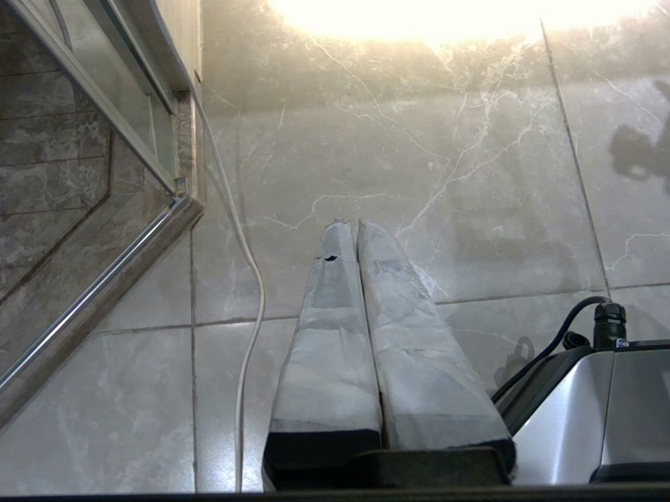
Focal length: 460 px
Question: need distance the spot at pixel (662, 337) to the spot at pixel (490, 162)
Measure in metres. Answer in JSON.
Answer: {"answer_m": 0.316}

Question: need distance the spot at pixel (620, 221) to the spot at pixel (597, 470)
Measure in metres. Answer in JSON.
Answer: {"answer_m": 0.436}

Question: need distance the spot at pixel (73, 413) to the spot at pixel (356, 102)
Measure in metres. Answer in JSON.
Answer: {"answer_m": 0.598}

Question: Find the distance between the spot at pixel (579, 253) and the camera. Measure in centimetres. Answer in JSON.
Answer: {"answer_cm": 66.3}

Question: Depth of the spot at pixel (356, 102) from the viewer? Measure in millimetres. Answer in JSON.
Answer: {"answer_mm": 720}

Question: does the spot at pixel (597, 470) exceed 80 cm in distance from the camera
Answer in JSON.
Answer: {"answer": false}

